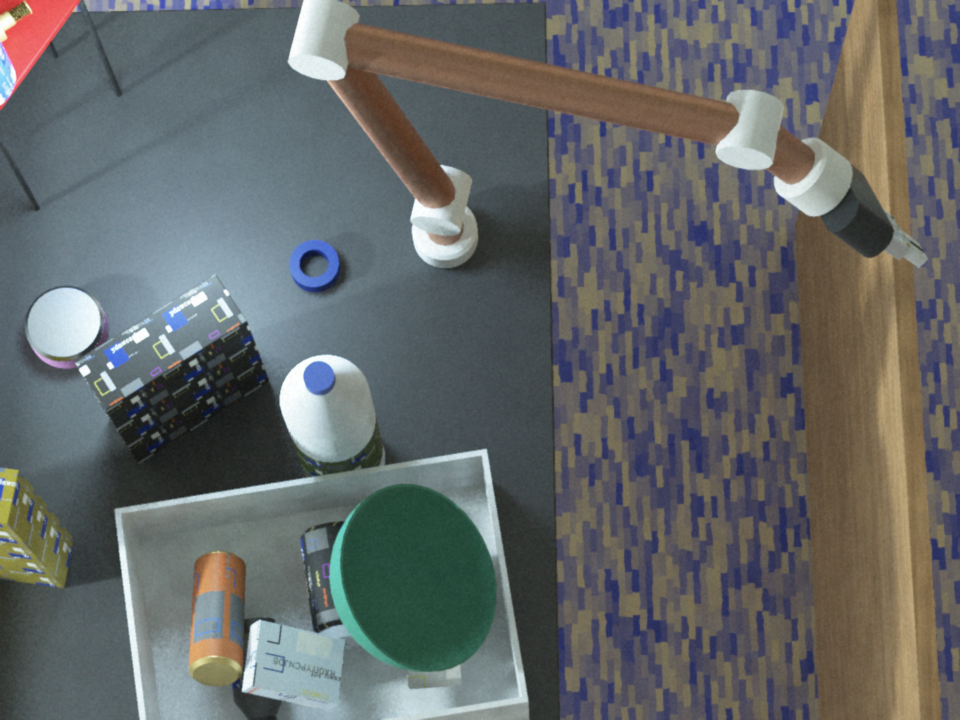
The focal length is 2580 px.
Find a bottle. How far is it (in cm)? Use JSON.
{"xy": [331, 417], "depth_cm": 247.2}
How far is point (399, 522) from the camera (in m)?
2.585
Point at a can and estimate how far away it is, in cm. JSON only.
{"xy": [217, 619], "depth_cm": 257.3}
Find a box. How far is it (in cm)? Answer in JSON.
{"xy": [294, 665], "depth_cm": 256.4}
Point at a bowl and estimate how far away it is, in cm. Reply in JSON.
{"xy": [413, 579], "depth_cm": 259.8}
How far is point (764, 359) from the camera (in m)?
3.562
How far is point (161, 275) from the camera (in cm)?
279.5
